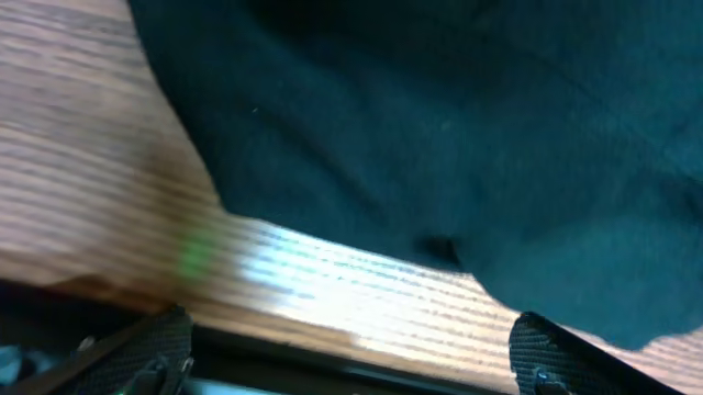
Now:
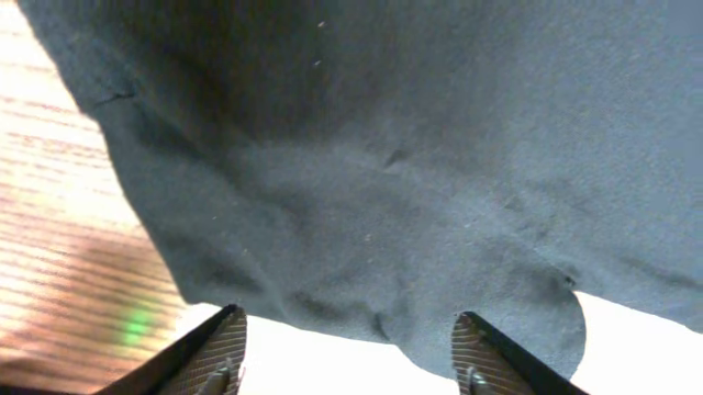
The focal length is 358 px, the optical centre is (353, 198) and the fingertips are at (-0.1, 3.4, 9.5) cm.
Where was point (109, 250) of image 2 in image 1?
[149, 153]
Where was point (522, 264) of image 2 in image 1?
[646, 168]
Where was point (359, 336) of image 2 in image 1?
[423, 260]
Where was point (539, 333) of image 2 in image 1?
[670, 258]
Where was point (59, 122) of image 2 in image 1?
out of view
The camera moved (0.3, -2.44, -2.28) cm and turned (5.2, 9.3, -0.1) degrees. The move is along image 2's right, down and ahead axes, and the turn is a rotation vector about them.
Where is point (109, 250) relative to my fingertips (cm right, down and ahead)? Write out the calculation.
Same point in image 1: (149, 153)
Lens distortion: small
Corrected for the turn = (149, 153) rotated by (-5.2, -9.3, 0.1) degrees = (66, 182)
Disparity in y = 182 - 250 = -68 px
Pixels from centre = 182 - 198 = -16 px
Depth = (focal length * move down - pixels from centre * move ahead) / disparity = (358 * (-2.44) - (-16) * (-2.28)) / (-68) = (-873.52 - 36.48) / (-68) = -910 / (-68) = 13.4 cm
Right of the camera ≈ -9.3 cm
Down from the camera ≈ 2.0 cm
From the fingertips = (right, down, depth) - fingertips = (-9.3, 2.0, 13.4) - (-0.1, 3.4, 9.5) = (-9.2, -1.4, 3.9) cm
If I closed now, would that point be between the fingertips? no
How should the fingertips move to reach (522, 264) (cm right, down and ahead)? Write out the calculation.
Same point in image 1: (646, 168)
Lens distortion: small
Corrected for the turn = (646, 168) rotated by (-5.2, -9.3, 0.1) degrees = (559, 202)
Disparity in y = 202 - 264 = -62 px
Pixels from centre = 202 - 198 = 4 px
Depth = (focal length * move down - pixels from centre * move ahead) / disparity = (358 * (-2.44) - 4 * (-2.28)) / (-62) = (-873.52 - (-9.12)) / (-62) = -864.4 / (-62) = 13.9 cm
Right of the camera = (x - centre x) * depth / focal length = (522 - 353) * 13.9 / 358 = 6.6 cm
Down from the camera = (y - centre y) * depth / focal length = (264 - 198) * 13.9 / 358 = 2.6 cm
From the fingertips = (right, down, depth) - fingertips = (6.6, 2.6, 13.9) - (-0.1, 3.4, 9.5) = (6.7, -0.8, 4.4) cm
If I closed now, would that point be between the fingertips? no
